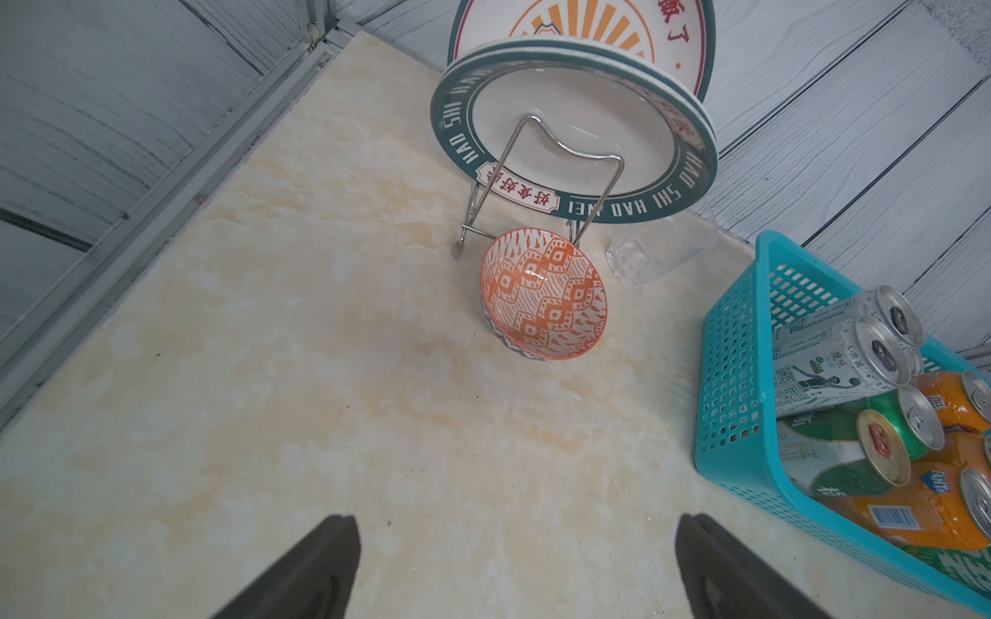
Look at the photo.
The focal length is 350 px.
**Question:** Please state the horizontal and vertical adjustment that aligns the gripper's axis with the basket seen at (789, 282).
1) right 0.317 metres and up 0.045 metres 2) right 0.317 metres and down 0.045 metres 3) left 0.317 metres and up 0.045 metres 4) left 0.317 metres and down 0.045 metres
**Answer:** 2

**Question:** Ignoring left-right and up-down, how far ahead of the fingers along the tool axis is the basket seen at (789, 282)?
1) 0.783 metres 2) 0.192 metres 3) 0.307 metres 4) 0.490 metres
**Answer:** 3

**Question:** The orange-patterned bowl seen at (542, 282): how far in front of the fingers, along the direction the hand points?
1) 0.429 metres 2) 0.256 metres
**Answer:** 2

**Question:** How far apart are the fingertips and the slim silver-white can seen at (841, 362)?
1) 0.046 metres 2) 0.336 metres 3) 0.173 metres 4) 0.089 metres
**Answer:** 2

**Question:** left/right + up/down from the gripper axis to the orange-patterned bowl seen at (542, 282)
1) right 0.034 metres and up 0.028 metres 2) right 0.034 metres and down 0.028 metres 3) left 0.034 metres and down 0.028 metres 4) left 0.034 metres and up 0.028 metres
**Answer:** 2

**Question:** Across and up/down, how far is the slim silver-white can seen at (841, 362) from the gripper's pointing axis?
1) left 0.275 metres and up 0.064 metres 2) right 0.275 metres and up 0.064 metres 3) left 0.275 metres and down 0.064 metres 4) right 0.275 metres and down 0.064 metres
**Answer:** 4

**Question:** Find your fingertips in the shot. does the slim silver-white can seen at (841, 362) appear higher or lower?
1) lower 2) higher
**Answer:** 2

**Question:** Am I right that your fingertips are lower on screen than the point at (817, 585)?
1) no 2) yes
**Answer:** 1

